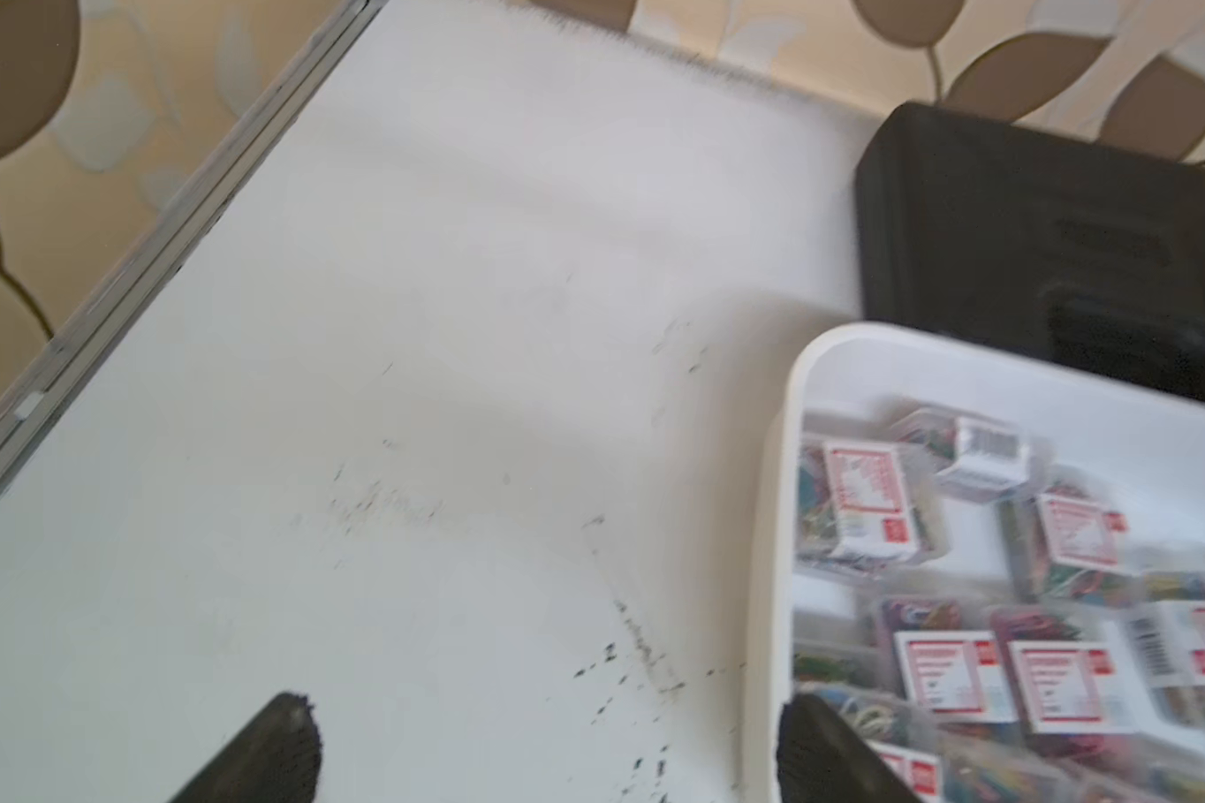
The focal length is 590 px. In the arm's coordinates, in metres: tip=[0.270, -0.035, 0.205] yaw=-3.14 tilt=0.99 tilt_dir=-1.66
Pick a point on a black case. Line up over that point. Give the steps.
Black case: pixel (1049, 247)
Where the gripper would land: (491, 741)
Error right in the picture ≈ 0.305 m
Error up in the picture ≈ 0.233 m
Picture right, in the arm's axes = (cos(yaw), sin(yaw)) = (cos(-3.14), sin(-3.14)) = (-1.000, -0.002)
Picture up, in the arm's axes = (-sin(yaw), cos(yaw)) = (0.002, -1.000)
Move = error right * picture right + error up * picture up = 0.305 * (-1.000, -0.002) + 0.233 * (0.002, -1.000) = (-0.305, -0.234) m
Target = tip + move = (0.270, -0.035) + (-0.305, -0.234) = (-0.035, -0.269) m
Distance to move = sqrt((-0.305)^2 + (-0.234)^2) = 0.384 m
Lined up to begin with (within 0.02 m)? 0.384 >= 0.02, so no
